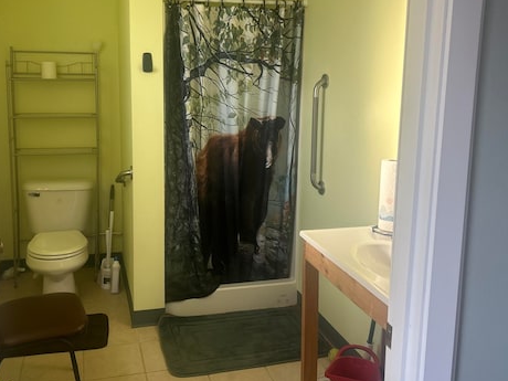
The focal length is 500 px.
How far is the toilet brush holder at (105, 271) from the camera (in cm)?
352.7
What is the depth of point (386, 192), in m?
2.012
